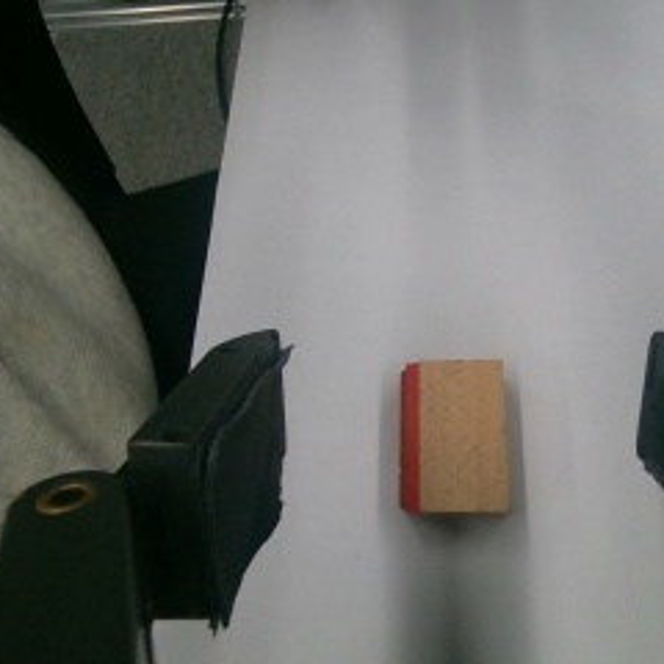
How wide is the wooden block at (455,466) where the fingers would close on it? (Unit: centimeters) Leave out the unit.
2.4

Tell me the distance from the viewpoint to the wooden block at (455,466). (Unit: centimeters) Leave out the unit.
13.7

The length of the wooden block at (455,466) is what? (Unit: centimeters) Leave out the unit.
3.5

